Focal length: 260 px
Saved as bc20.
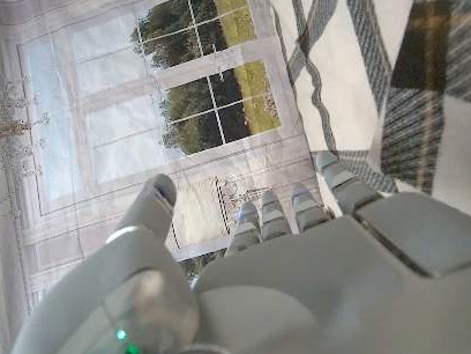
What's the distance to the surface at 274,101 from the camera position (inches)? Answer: 21.5 inches
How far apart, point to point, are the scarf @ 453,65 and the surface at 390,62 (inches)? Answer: 2.8 inches
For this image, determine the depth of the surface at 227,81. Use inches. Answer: 22.1 inches
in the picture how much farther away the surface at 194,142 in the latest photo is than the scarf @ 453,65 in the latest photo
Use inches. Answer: 17.3 inches
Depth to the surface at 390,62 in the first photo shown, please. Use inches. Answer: 6.9 inches
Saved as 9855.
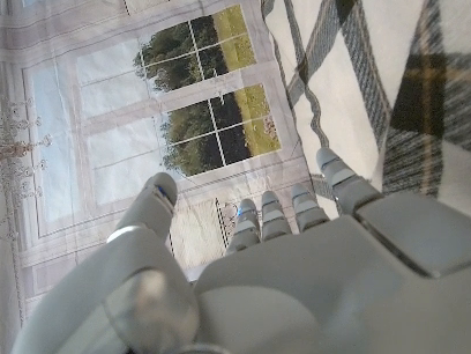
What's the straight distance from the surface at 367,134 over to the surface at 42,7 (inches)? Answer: 33.5 inches
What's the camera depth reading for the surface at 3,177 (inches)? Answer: 23.1 inches
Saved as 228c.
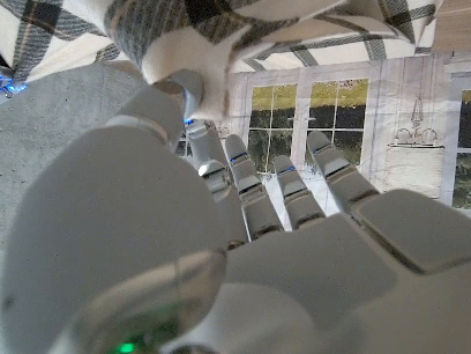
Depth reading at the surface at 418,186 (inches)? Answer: 23.3 inches
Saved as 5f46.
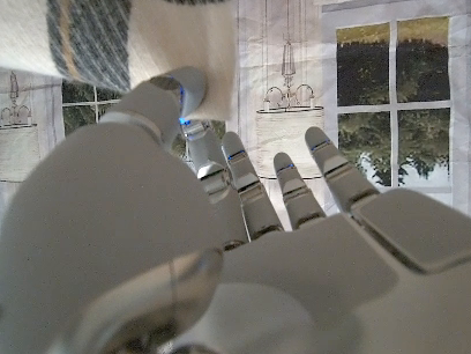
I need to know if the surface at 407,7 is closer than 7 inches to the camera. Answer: nope
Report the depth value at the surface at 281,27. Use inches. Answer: 17.2 inches
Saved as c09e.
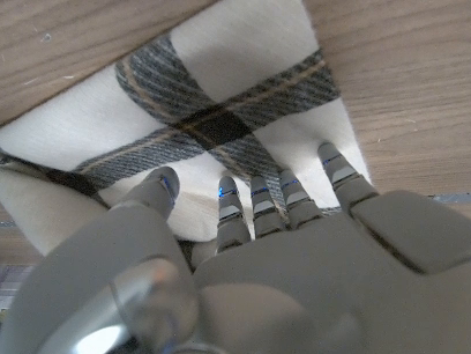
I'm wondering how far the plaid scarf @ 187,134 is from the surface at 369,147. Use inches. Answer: 5.1 inches
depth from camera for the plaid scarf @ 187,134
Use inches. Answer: 6.5 inches
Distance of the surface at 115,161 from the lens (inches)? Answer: 7.5 inches
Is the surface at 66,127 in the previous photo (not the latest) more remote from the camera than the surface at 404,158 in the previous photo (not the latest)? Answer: yep
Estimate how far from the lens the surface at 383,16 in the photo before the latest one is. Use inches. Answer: 16.0 inches
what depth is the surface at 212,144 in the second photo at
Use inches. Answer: 22.1 inches
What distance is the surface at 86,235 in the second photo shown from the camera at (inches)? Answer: 21.6 inches
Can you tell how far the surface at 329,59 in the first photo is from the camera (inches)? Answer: 11.3 inches
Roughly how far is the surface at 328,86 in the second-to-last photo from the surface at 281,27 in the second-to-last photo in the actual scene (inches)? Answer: 4.9 inches
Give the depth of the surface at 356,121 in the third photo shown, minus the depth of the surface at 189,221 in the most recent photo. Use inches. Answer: 16.5 inches
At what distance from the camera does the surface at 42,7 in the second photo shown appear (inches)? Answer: 26.5 inches
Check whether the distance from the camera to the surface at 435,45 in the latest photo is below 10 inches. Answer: yep
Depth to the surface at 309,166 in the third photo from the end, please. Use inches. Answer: 28.9 inches
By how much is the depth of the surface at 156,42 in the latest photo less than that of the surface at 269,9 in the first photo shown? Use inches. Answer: 17.4 inches
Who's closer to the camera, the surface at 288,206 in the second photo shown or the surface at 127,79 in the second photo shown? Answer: the surface at 288,206 in the second photo shown
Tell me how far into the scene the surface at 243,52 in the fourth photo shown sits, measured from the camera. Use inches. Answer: 17.7 inches
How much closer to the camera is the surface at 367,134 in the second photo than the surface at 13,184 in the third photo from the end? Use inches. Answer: 21.1 inches
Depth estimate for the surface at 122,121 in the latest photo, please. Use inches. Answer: 6.4 inches
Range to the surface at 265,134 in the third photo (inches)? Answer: 32.0 inches
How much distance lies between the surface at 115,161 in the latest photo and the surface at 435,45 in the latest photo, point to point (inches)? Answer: 8.0 inches
